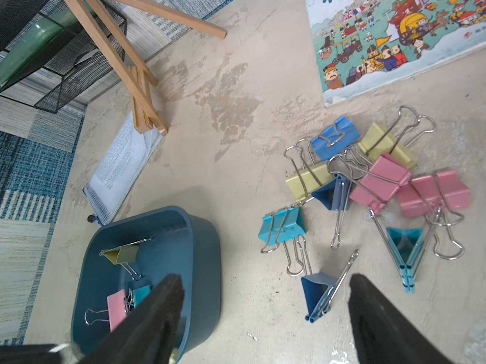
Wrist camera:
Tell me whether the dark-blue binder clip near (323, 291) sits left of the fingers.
no

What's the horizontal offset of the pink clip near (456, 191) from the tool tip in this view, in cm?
15.5 centimetres to the right

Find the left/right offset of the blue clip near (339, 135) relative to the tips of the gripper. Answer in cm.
7.5 centimetres to the right

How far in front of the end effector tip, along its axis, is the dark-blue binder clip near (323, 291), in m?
~0.075 metres

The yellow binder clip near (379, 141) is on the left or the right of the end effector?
right

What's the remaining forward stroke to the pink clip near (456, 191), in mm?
~94 millimetres

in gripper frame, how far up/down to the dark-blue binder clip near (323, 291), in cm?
10.7 centimetres down

